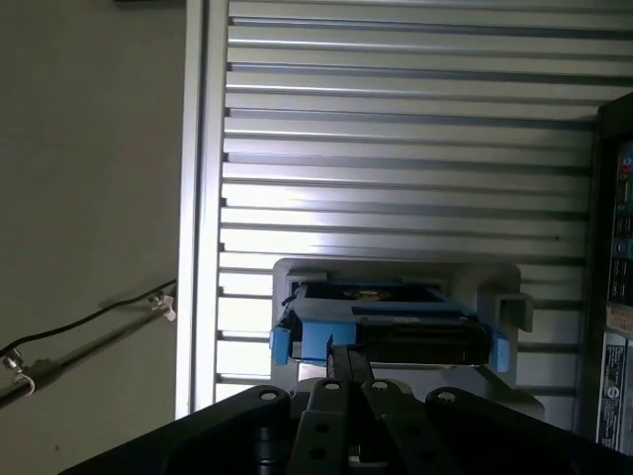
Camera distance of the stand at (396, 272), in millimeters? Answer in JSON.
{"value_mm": 341}
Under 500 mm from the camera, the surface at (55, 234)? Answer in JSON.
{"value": false}
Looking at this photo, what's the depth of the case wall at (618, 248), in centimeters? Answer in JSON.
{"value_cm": 31.4}
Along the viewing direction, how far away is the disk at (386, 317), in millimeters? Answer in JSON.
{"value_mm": 208}
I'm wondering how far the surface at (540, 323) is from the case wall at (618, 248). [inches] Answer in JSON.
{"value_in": 3.4}
